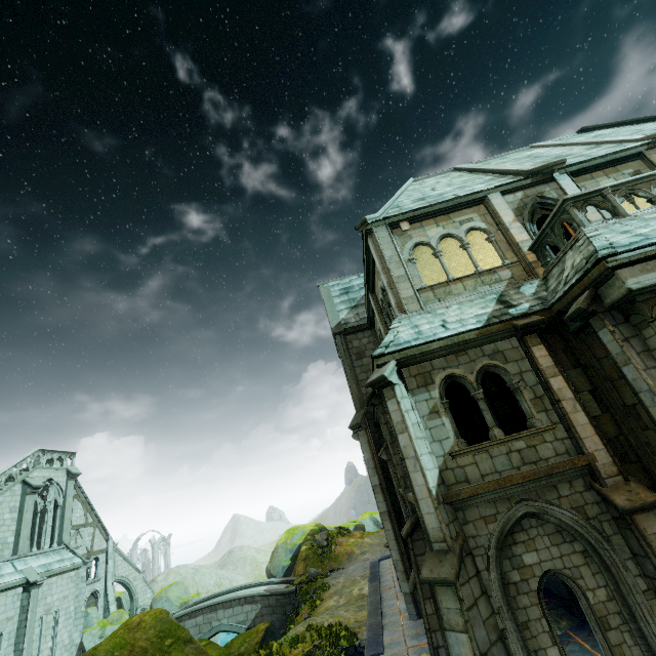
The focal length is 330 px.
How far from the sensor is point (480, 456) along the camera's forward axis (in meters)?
7.79

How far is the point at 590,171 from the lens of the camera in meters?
12.2

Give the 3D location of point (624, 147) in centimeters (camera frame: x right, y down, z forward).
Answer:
(1132, -690, 1251)

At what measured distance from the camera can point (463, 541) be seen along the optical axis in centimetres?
701

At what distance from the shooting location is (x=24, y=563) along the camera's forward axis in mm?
20172

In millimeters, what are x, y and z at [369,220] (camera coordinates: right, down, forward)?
(1547, -3993, 12227)

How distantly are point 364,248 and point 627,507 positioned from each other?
1064 centimetres

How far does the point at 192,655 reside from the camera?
12.7m

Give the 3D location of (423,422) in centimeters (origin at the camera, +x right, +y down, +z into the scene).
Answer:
(241, 239, 826)

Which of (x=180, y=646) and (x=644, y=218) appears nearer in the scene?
(x=644, y=218)

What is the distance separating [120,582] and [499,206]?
143 ft

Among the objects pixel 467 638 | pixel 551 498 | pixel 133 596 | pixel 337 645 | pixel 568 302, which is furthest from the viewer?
pixel 133 596

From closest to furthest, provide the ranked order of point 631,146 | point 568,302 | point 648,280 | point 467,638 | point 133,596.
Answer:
point 467,638 < point 648,280 < point 568,302 < point 631,146 < point 133,596

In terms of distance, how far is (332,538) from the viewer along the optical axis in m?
31.8

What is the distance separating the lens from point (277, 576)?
30.3 meters

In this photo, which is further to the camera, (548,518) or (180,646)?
(180,646)

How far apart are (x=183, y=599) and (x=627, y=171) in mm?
42601

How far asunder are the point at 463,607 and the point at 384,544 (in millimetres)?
28005

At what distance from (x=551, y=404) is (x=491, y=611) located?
4.64 meters

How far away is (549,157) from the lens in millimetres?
14625

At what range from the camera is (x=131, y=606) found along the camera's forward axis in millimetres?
32156

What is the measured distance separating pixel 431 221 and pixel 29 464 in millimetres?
29792

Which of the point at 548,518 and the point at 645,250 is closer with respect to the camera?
the point at 645,250
